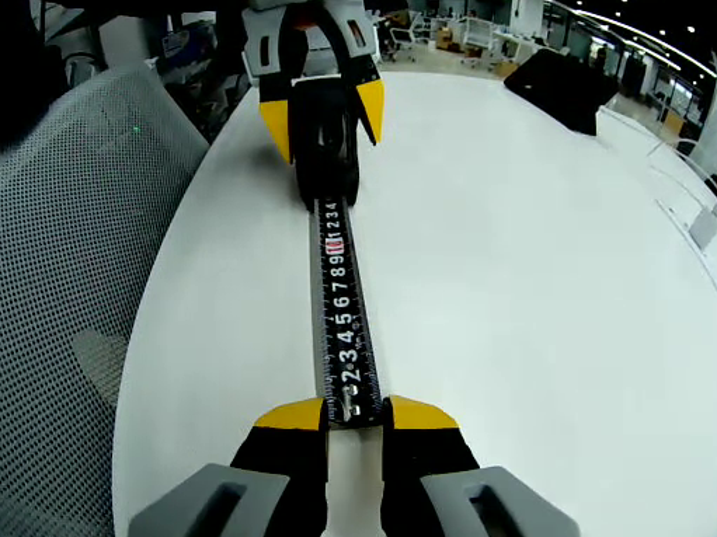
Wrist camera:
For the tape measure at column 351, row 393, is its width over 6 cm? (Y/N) N
